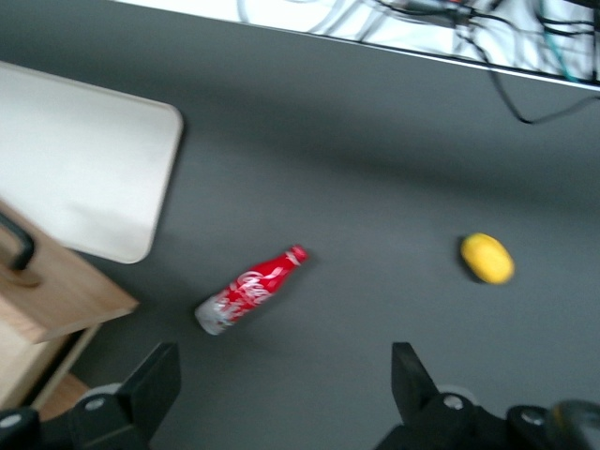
[request] The length of the red bottle at (261, 281) is what (centimetres)? Return JSON.
[reply] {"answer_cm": 19.4}
[request] The red bottle at (261, 281) — how wide is it in reality (centimetres)? Return JSON.
[reply] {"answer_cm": 5.3}
[request] Which has the lower depth value, the red bottle at (261, 281) or the handle at (22, 260)? Return JSON.
[reply] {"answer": "handle"}
